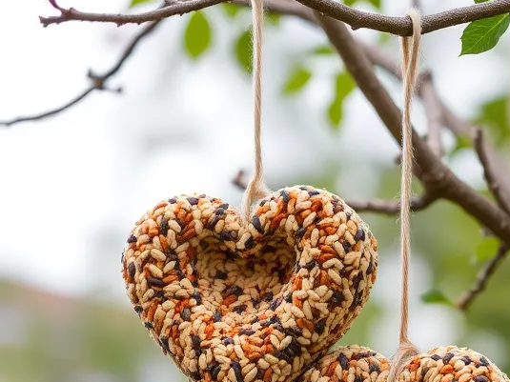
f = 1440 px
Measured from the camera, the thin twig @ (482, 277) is 0.684 metres away.
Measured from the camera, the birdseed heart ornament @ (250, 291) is 0.604 metres away.
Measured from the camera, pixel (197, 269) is 0.598 metres away.
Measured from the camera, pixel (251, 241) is 0.586 metres away.
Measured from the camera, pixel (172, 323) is 0.584 metres away.
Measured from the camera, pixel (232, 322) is 0.585 metres away.
